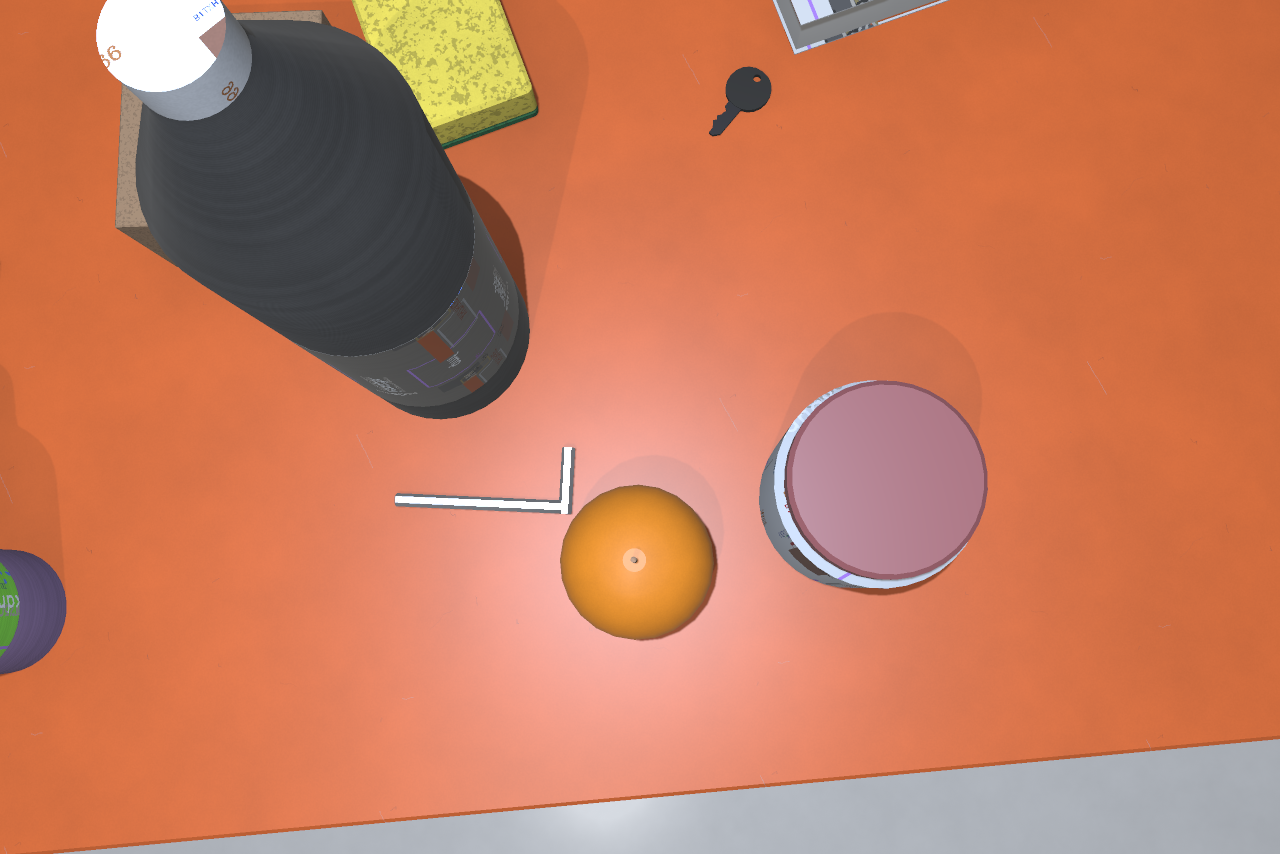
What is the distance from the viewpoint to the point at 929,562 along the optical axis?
0.43m

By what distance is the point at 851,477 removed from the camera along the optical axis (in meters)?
0.44

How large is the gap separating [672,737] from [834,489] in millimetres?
168

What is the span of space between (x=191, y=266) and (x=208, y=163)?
4.9 cm

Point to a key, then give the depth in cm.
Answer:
[742,96], 57.4 cm

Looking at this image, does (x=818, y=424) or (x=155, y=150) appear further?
(x=818, y=424)

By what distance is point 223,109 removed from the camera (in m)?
0.27

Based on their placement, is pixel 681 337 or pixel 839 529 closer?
pixel 839 529

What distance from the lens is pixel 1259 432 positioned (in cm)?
54.4

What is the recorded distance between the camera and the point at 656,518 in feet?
1.60

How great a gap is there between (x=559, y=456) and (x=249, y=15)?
0.825 feet

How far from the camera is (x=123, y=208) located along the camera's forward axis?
1.674 feet

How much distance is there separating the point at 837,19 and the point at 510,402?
0.25 metres

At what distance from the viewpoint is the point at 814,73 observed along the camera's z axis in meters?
0.58

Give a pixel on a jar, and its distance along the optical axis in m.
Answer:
(874, 486), 0.436 m

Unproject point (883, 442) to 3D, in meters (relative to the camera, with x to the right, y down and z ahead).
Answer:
(0.095, 0.006, 0.438)

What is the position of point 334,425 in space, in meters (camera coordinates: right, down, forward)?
(-0.152, -0.001, 0.560)

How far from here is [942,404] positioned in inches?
17.30

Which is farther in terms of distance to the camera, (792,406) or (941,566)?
(792,406)
